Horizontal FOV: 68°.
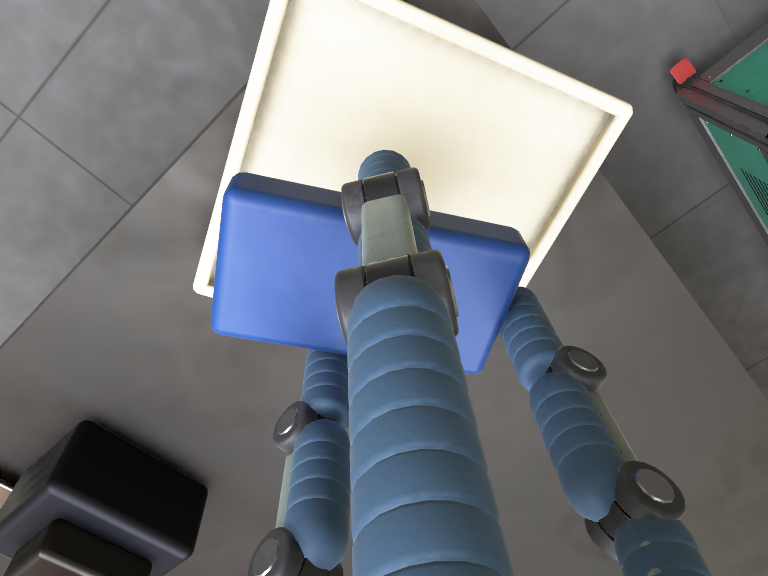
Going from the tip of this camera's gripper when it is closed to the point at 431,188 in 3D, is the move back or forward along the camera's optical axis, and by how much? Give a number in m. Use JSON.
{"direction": "forward", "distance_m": 0.065}

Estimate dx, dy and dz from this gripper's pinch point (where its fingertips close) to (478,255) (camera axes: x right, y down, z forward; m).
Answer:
(0.018, -0.013, -0.012)

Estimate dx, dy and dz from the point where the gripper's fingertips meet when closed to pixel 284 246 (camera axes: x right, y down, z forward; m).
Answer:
(-0.037, -0.016, -0.017)

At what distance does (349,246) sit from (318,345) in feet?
0.119

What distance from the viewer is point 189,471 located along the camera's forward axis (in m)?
0.350

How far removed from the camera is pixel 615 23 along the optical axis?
0.957 m

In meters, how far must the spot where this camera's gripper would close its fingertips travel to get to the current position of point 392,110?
0.087

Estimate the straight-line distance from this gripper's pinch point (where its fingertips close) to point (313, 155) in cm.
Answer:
8.8

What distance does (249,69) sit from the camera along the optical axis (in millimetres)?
962

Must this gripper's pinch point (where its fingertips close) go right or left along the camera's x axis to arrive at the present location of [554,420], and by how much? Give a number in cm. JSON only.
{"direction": "right", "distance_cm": 3.3}

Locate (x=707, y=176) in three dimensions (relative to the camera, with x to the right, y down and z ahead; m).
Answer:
(0.637, -0.219, 1.114)

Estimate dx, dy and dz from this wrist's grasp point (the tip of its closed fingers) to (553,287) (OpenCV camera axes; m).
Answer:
(0.079, -0.004, 0.118)

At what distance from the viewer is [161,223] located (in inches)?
10.33

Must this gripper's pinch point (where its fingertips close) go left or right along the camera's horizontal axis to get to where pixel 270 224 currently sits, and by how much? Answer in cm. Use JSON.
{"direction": "left", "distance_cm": 4.0}

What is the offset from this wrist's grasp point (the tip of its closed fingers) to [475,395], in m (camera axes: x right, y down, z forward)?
(0.044, 0.059, 0.155)

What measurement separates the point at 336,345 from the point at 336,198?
4.7 centimetres

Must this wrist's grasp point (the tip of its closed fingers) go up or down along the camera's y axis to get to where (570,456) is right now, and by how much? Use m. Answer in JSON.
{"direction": "down", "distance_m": 0.035}

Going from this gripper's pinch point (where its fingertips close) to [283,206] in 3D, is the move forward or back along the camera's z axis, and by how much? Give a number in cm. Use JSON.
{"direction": "back", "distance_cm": 2.2}

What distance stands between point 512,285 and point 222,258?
0.279ft

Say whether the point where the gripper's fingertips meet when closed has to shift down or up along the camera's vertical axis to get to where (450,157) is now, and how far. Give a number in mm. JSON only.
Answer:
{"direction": "up", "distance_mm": 58}
